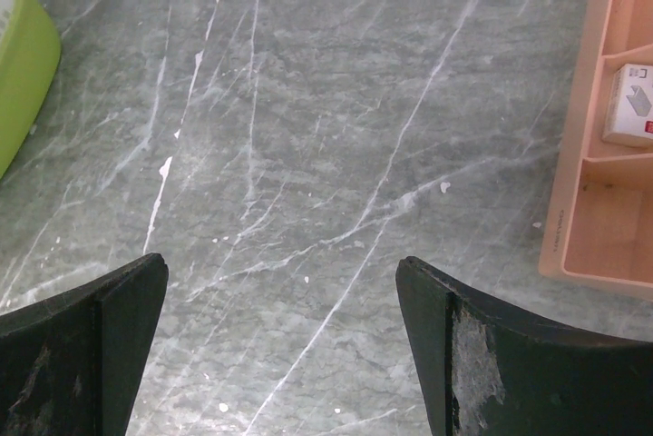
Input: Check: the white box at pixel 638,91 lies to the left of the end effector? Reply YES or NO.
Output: NO.
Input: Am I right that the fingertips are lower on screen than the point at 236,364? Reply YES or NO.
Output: NO.
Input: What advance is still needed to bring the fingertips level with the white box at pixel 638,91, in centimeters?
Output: Around 16.3 centimeters to go.
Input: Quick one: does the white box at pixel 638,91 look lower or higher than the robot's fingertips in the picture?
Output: In the picture, the white box at pixel 638,91 appears higher than the robot's fingertips.
